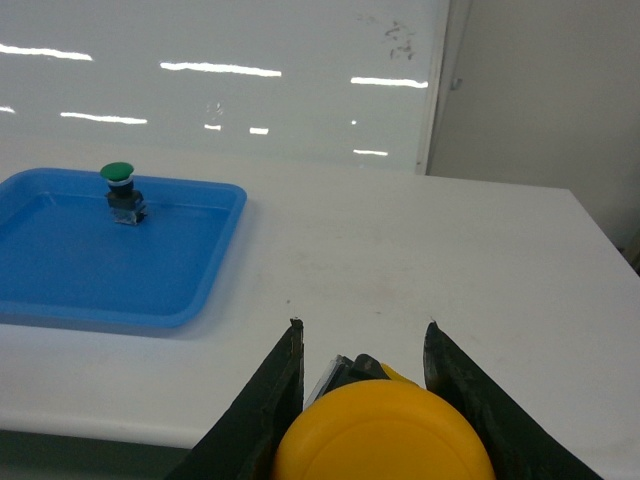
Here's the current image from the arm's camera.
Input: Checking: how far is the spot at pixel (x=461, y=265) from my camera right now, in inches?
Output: 21 in, roughly.
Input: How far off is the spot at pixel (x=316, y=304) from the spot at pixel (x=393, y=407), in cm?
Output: 39 cm or so.
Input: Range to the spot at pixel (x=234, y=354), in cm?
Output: Depth: 39 cm.
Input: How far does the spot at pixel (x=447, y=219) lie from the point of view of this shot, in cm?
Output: 60 cm.
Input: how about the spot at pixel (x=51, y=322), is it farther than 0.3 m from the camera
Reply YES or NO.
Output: YES
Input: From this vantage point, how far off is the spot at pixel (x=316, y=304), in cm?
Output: 45 cm, roughly.
